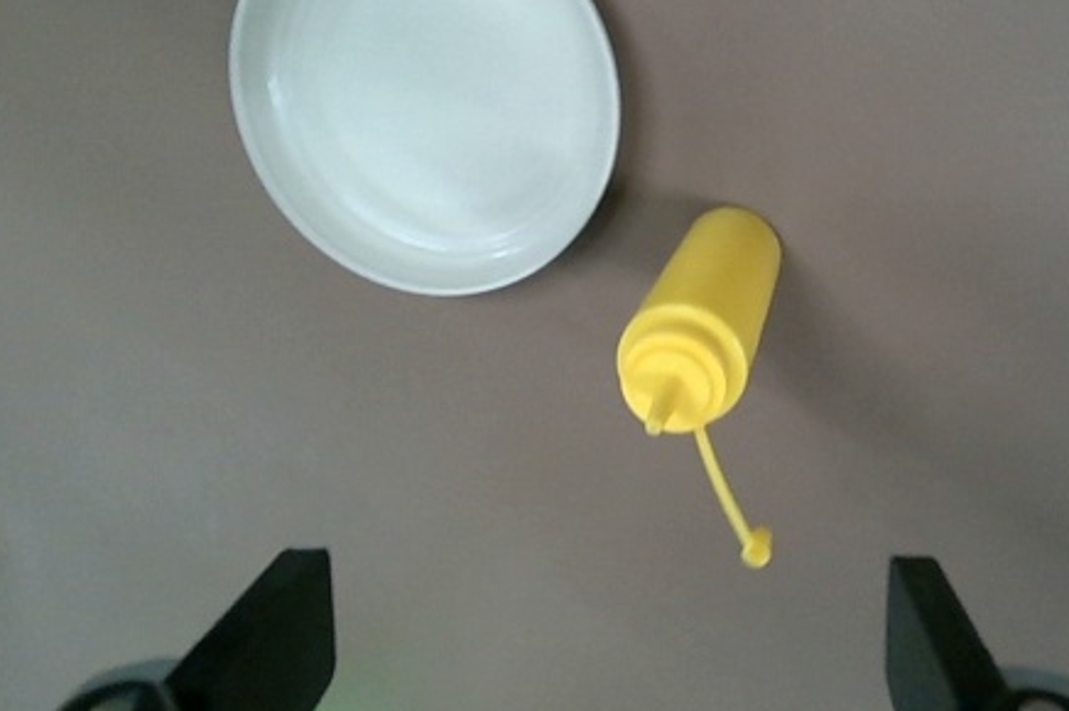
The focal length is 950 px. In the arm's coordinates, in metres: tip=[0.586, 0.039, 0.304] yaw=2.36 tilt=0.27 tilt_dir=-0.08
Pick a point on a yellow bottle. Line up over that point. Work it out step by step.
Yellow bottle: at (687, 349)
Going straight down, the gripper lands at: (786, 173)
Gap right in the picture ≈ -0.020 m
Gap up in the picture ≈ -0.028 m
Picture right, in the arm's axes = (cos(yaw), sin(yaw)) = (cos(2.36), sin(2.36)) = (-0.710, 0.704)
Picture up, in the arm's axes = (-sin(yaw), cos(yaw)) = (-0.704, -0.710)
Move = gap right × picture right + gap up × picture up = -0.020 × (-0.710, 0.704) + (-0.028) × (-0.704, -0.710) = (0.034, 0.006) m
Goal = tip + move = (0.586, 0.039) + (0.034, 0.006) = (0.620, 0.045) m
Length of the move = √(0.034² + 0.006²) = 0.035 m
Lined up before moving (within 0.02 m)? 0.035 ≥ 0.02, so no
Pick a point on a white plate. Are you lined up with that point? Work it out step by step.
White plate: at (425, 91)
Going straight down, the gripper lands at: (786, 173)
Gap right in the picture ≈ -0.181 m
Gap up in the picture ≈ 0.036 m
Picture right, in the arm's axes = (cos(yaw), sin(yaw)) = (cos(2.36), sin(2.36)) = (-0.710, 0.704)
Picture up, in the arm's axes = (-sin(yaw), cos(yaw)) = (-0.704, -0.710)
Move = gap right × picture right + gap up × picture up = -0.181 × (-0.710, 0.704) + 0.036 × (-0.704, -0.710) = (0.103, -0.153) m
Goal = tip + move = (0.586, 0.039) + (0.103, -0.153) = (0.689, -0.114) m
Length of the move = √(0.103² + (-0.153)²) = 0.184 m
Lined up (within 0.02 m)? 0.184 ≥ 0.02, so no
